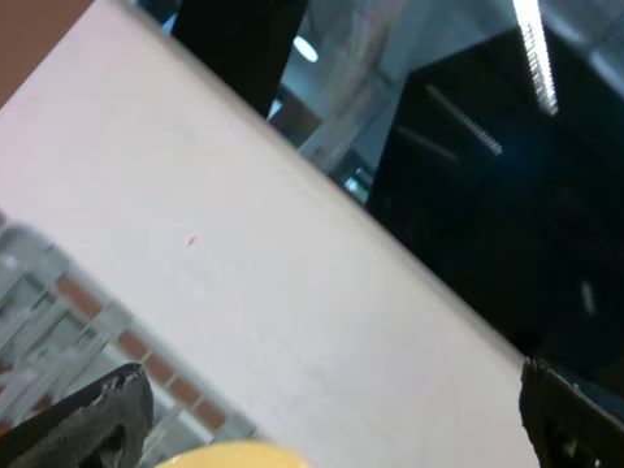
> Need depth of point (436, 320) from the camera.
65.2 centimetres
> how far away is point (372, 326) from the camera in this shot
65.5 centimetres
> Depth to point (273, 203), please.
65.7 centimetres
> camera to point (203, 190) distance pls
65.9 centimetres
> Estimate the camera's range to point (432, 273).
67.2 centimetres
> Straight-line distance, point (170, 148) to point (432, 273)?
45.5 centimetres
